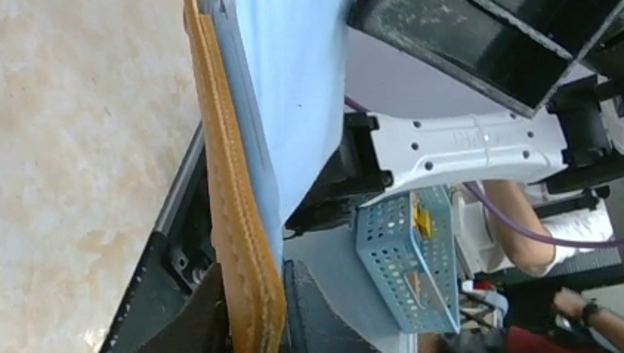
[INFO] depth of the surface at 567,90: 60 centimetres
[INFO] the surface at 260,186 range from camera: 11 centimetres
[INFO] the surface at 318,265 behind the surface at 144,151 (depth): 26 centimetres
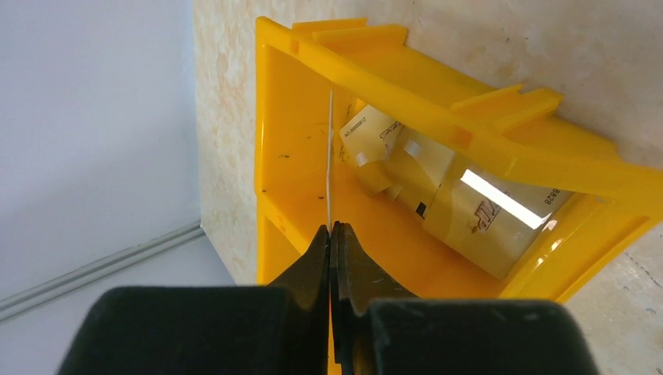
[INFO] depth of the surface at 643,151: 13 centimetres
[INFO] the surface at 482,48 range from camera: 16 centimetres
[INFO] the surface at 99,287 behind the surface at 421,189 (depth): 48 centimetres
